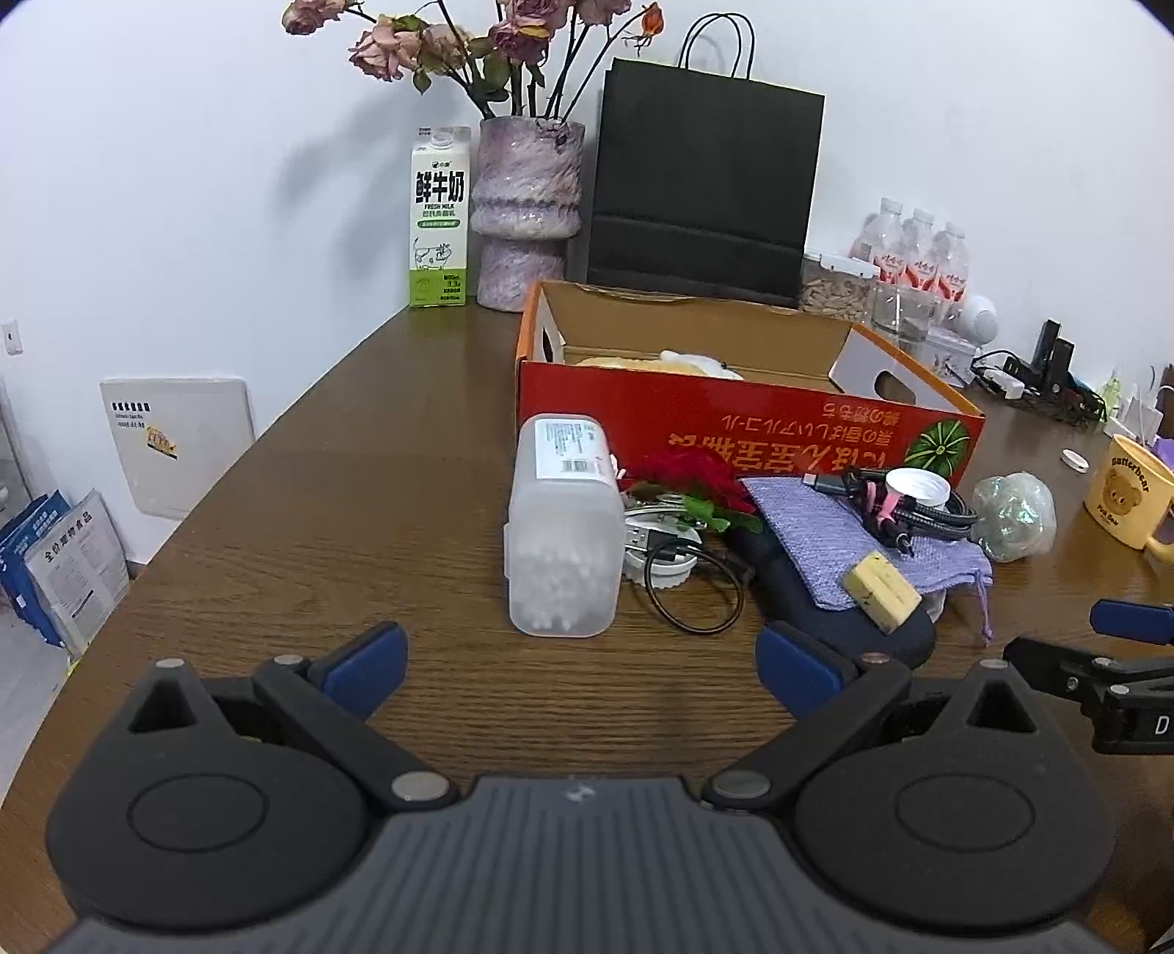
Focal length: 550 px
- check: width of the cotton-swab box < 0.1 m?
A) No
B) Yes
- B) Yes
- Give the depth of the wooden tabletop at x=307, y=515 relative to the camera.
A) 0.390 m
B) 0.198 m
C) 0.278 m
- C) 0.278 m
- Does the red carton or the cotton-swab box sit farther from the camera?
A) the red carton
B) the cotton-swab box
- A) the red carton
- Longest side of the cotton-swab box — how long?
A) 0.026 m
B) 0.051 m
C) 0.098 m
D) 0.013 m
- C) 0.098 m
